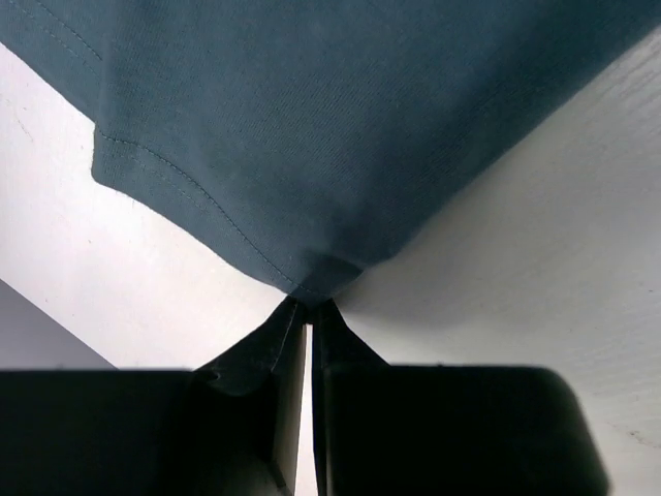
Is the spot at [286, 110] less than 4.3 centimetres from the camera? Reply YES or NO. NO
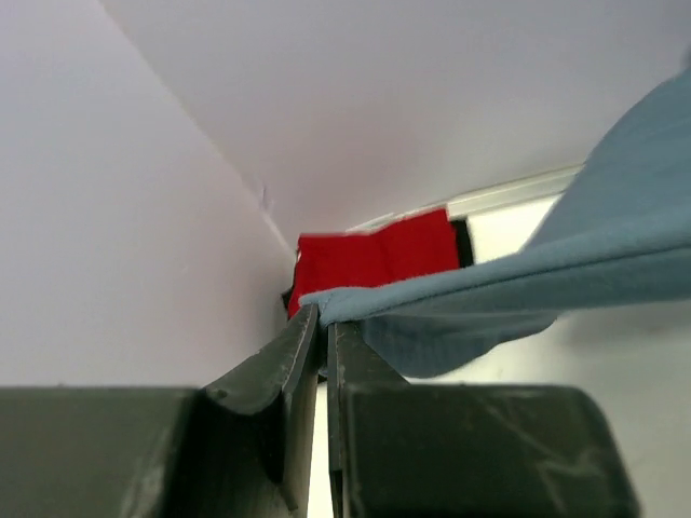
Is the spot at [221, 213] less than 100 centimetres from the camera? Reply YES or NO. YES
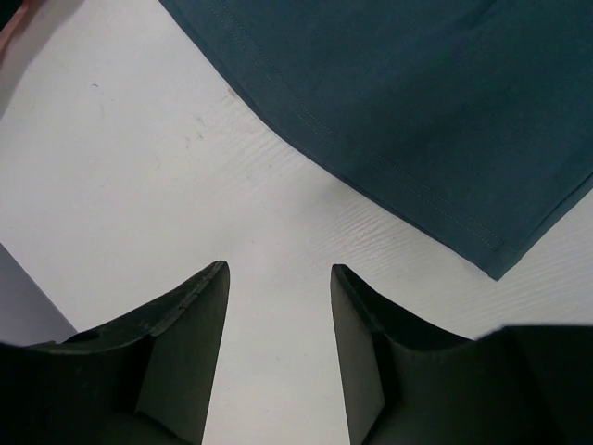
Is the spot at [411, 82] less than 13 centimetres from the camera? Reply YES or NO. NO
